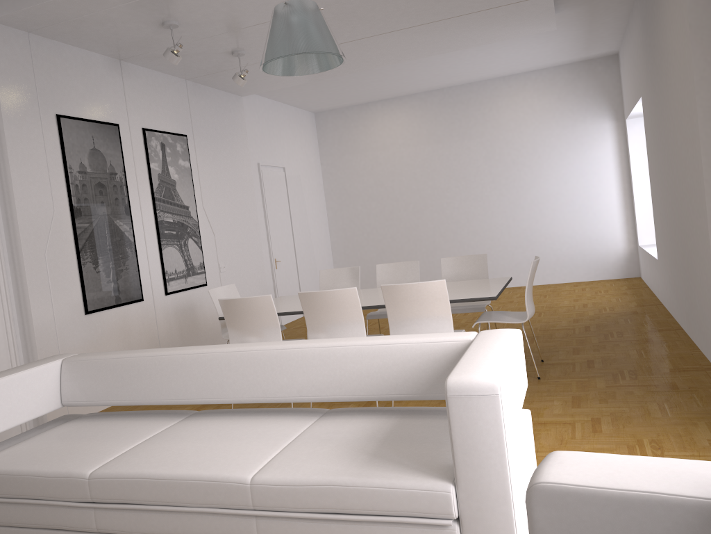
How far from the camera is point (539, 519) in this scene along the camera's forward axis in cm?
121

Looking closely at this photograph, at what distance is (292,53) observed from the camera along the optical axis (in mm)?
3051

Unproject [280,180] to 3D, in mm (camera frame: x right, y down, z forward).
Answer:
(-1178, -1161, 9719)

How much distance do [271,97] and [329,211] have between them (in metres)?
2.57

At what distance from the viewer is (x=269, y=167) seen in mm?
9434

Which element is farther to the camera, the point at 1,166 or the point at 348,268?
the point at 348,268

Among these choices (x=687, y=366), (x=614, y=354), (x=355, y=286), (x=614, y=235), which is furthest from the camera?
(x=614, y=235)

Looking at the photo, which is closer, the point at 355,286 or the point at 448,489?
the point at 448,489

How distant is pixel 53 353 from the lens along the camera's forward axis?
5113 millimetres

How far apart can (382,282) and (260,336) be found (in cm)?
199

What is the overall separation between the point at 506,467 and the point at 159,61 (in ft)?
19.2

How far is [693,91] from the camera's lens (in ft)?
14.0

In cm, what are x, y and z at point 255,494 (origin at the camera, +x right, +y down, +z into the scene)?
(-36, 87, 223)

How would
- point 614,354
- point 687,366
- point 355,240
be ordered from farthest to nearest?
point 355,240 → point 614,354 → point 687,366

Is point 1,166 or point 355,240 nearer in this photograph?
point 1,166

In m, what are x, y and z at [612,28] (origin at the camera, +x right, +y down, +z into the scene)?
(3.36, -2.94, 8.06)

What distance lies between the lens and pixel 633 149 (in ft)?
30.9

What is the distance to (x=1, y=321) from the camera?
4.88 metres

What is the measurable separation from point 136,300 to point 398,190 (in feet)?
19.3

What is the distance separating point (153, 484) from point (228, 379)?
0.68 meters

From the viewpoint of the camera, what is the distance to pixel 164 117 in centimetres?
685

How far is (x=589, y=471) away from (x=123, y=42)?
5755mm

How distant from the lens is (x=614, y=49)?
9210mm
